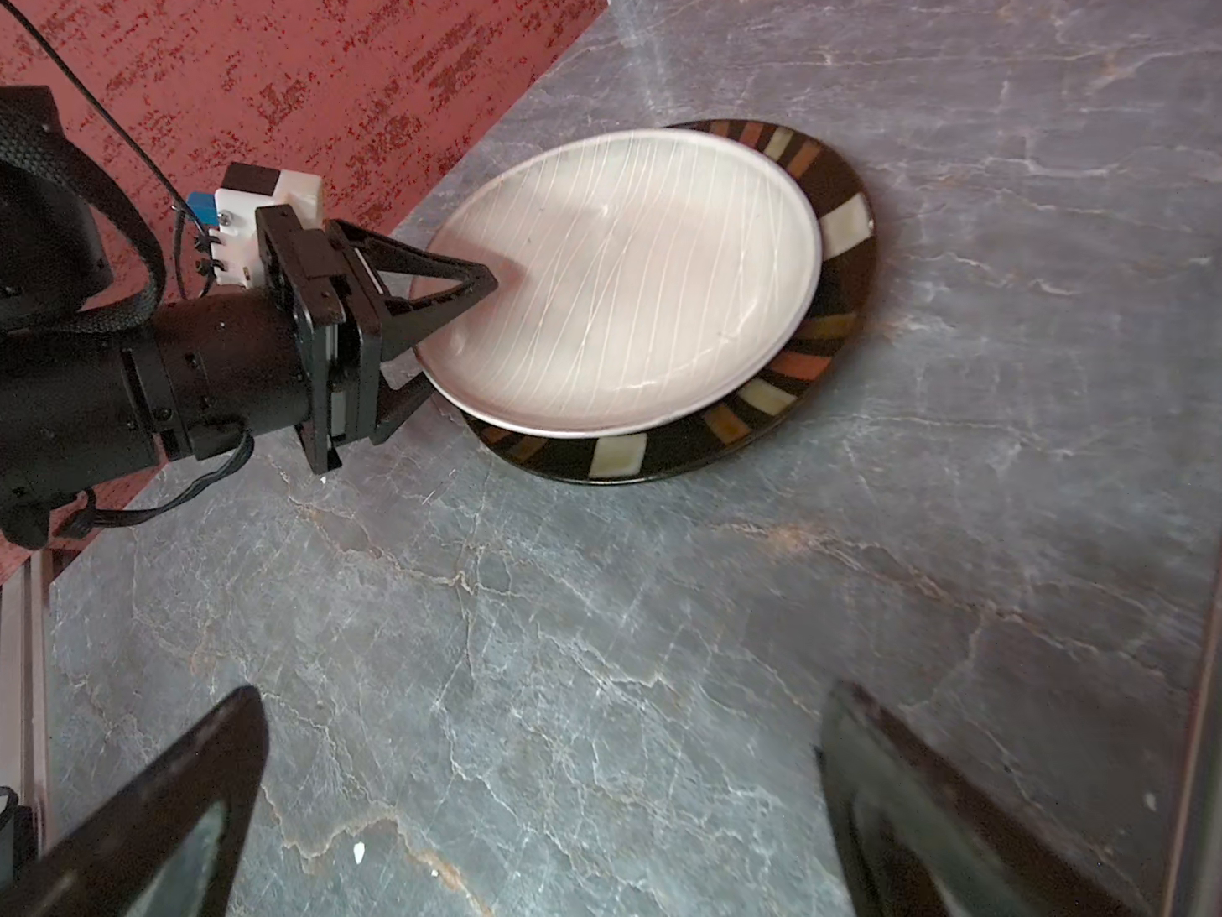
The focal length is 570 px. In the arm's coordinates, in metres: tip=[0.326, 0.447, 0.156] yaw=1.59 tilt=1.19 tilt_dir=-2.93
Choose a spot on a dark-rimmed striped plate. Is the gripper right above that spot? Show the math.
Dark-rimmed striped plate: pixel (767, 403)
Where the gripper would land: (707, 802)
Error right in the image ≈ 0.055 m
Error up in the image ≈ 0.122 m
Image right, in the arm's axes = (cos(yaw), sin(yaw)) = (cos(1.59), sin(1.59)) = (-0.019, 1.000)
Image up, in the arm's axes = (-sin(yaw), cos(yaw)) = (-1.000, -0.019)
Move = error right × image right + error up × image up = 0.055 × (-0.019, 1.000) + 0.122 × (-1.000, -0.019) = (-0.123, 0.053) m
Target = tip + move = (0.326, 0.447) + (-0.123, 0.053) = (0.203, 0.500) m
Length of the move = √((-0.123)² + 0.053²) = 0.134 m
Lined up (within 0.02 m)? 0.134 ≥ 0.02, so no
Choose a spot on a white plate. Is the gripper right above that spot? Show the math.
White plate: pixel (629, 277)
Where the gripper would land: (707, 802)
Error right in the image ≈ 0.009 m, ignoring height (the point only appears left of the landing spot because of the viewpoint)
Error up in the image ≈ 0.220 m
Image right, in the arm's axes = (cos(yaw), sin(yaw)) = (cos(1.59), sin(1.59)) = (-0.019, 1.000)
Image up, in the arm's axes = (-sin(yaw), cos(yaw)) = (-1.000, -0.019)
Move = error right × image right + error up × image up = 0.009 × (-0.019, 1.000) + 0.220 × (-1.000, -0.019) = (-0.220, 0.005) m
Target = tip + move = (0.326, 0.447) + (-0.220, 0.005) = (0.106, 0.452) m
Length of the move = √((-0.220)² + 0.005²) = 0.220 m
Lined up (within 0.02 m)? 0.220 ≥ 0.02, so no
